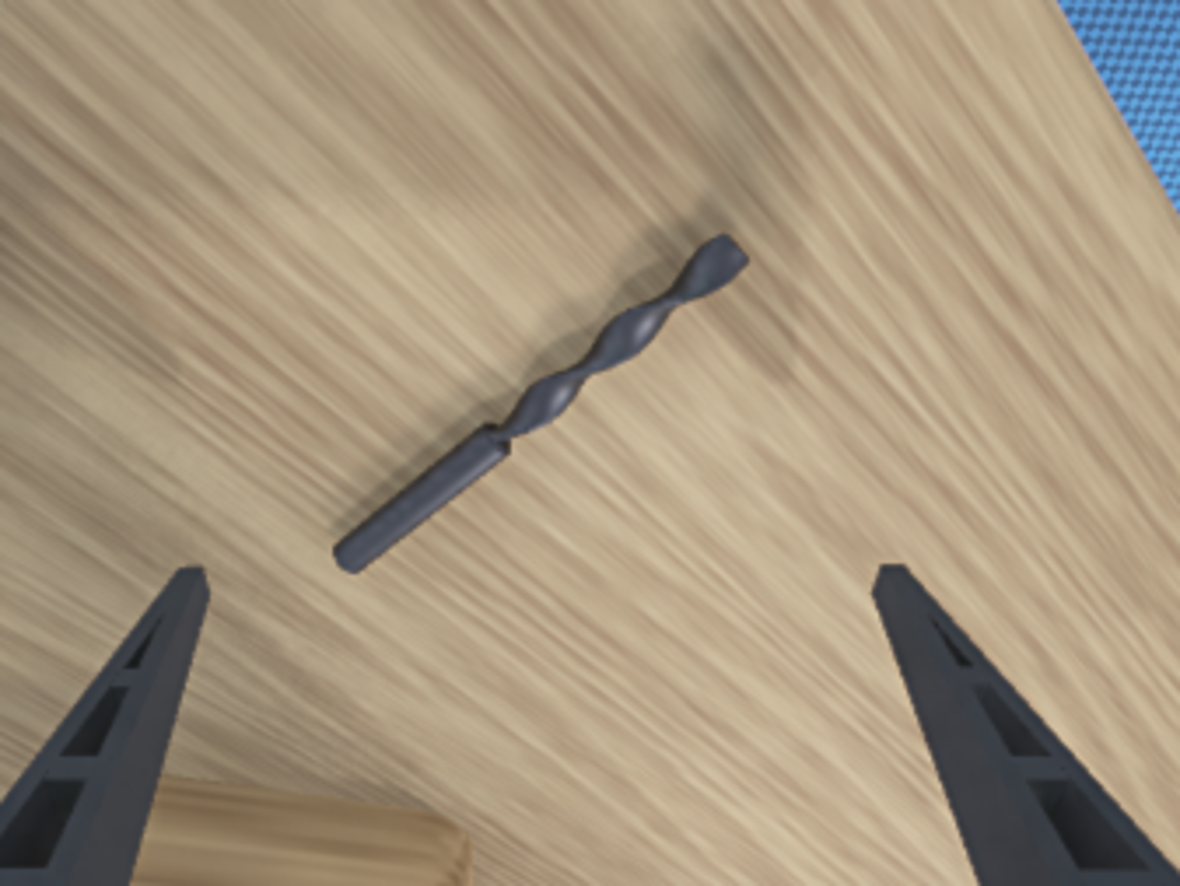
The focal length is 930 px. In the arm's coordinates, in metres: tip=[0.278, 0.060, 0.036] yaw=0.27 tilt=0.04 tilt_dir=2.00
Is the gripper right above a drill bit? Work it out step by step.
Drill bit: at (537, 407)
Where the gripper would land: (533, 440)
Gap right in the image ≈ 0.001 m
Gap up in the image ≈ 0.011 m
Image right, in the arm's axes = (cos(yaw), sin(yaw)) = (cos(0.27), sin(0.27)) = (0.964, 0.267)
Image up, in the arm's axes = (-sin(yaw), cos(yaw)) = (-0.267, 0.964)
Move = gap right × image right + gap up × image up = 0.001 × (0.964, 0.267) + 0.011 × (-0.267, 0.964) = (-0.002, 0.011) m
Goal = tip + move = (0.278, 0.060) + (-0.002, 0.011) = (0.276, 0.071) m
Distance to move = √((-0.002)² + 0.011²) = 0.011 m
Lined up (within 0.02 m)? 0.011 < 0.02, so yes
